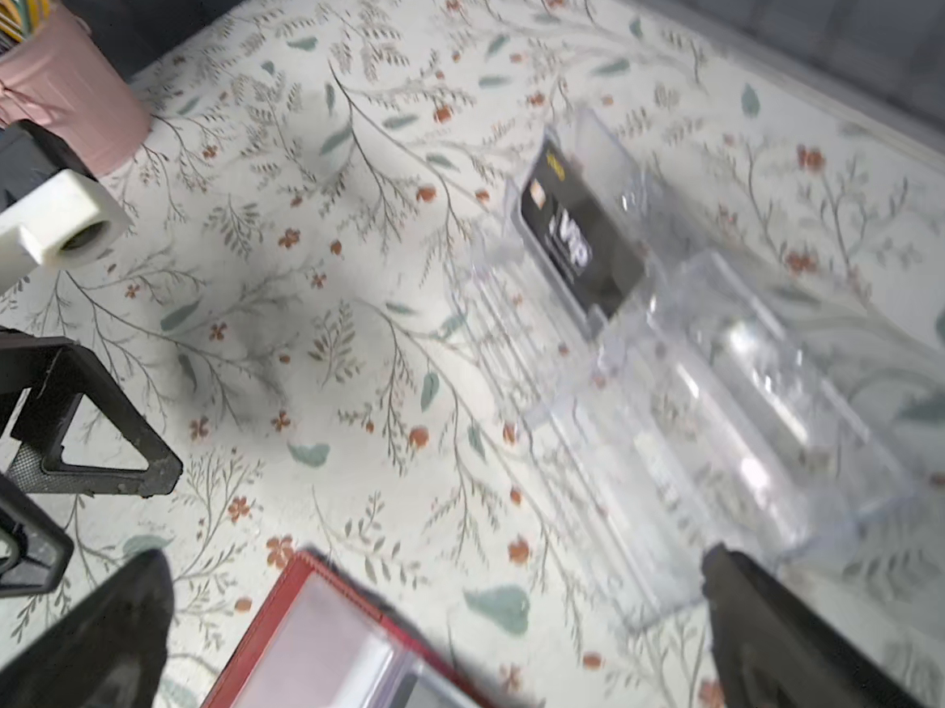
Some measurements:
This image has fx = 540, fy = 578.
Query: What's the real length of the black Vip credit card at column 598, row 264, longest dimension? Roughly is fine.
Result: 78 mm
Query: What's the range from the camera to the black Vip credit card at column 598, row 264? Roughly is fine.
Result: 256 mm
